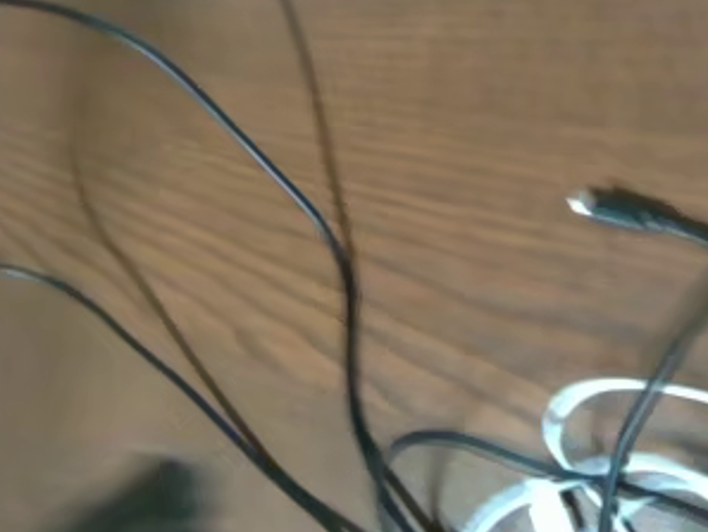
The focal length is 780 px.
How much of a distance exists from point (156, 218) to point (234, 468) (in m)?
0.15

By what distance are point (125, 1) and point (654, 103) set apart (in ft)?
1.13

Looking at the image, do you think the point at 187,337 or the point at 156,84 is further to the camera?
the point at 156,84

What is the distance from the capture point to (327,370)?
352mm

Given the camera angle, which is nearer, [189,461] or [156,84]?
[189,461]

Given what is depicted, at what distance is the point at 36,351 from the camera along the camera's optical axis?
50.0 cm

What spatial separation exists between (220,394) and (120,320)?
93 mm

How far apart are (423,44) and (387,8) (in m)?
0.03

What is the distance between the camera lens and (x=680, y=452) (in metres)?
0.25

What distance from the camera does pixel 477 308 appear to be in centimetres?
30.6

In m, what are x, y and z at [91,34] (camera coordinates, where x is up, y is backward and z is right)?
(0.145, -0.505, -0.162)

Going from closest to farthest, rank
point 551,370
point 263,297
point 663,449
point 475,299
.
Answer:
point 663,449
point 551,370
point 475,299
point 263,297

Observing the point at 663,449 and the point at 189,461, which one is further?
the point at 189,461

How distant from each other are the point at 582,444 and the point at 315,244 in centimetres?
15.5

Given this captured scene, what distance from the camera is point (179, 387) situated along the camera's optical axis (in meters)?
0.41

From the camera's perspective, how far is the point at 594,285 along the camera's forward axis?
0.28 m

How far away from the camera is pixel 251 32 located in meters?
0.41

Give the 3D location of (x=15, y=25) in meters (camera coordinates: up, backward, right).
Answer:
(0.168, -0.567, -0.232)

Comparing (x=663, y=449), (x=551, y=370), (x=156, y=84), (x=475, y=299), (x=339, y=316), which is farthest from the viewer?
(x=156, y=84)

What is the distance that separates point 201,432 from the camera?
40.0 cm

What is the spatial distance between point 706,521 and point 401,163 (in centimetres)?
18.7

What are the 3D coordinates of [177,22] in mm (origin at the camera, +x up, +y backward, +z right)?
(138, -452, -98)

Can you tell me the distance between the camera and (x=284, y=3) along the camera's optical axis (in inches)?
15.65
